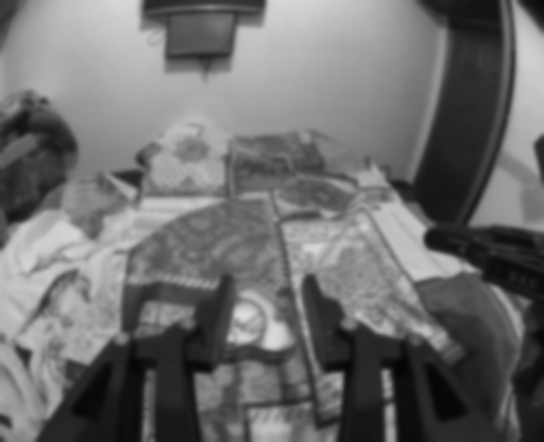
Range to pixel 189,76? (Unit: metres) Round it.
1.12 m
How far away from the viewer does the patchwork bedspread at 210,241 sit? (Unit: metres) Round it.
0.33 m
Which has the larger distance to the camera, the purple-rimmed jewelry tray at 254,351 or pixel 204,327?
The purple-rimmed jewelry tray at 254,351
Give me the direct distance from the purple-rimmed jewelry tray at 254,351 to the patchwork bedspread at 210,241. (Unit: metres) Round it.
0.19 m
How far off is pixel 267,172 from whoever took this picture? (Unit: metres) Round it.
0.70 m
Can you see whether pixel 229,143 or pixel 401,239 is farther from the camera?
Pixel 229,143
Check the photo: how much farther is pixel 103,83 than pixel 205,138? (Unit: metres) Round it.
0.30 m
